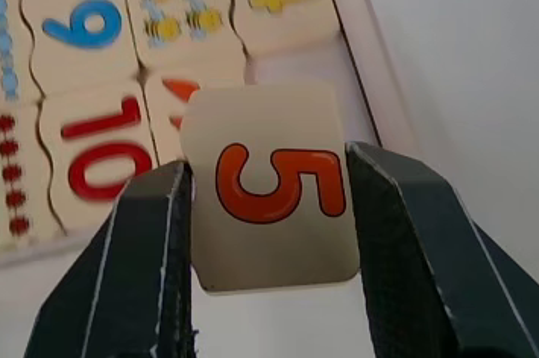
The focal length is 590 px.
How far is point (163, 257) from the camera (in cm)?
7.1
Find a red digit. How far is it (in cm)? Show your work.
Pixel: (248, 207)
Endpoints: (278, 221), (284, 150)
Span in the image = √((284 − 278)² + (221 − 150)²) = 71 px
Physical span ≈ 1.2 cm
Distance from the camera = focal length × physical span / span in the image = 590 × 1.2 / 71 = 10.0 cm
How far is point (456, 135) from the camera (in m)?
0.15
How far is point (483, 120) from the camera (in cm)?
15.6
